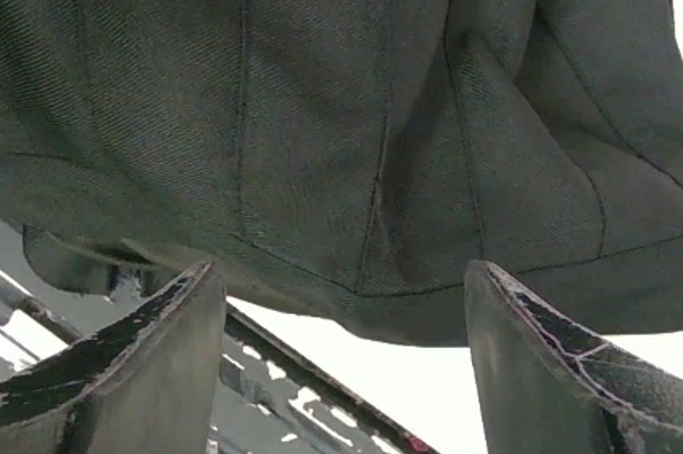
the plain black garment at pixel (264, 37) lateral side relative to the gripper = left
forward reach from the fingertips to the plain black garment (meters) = 0.070
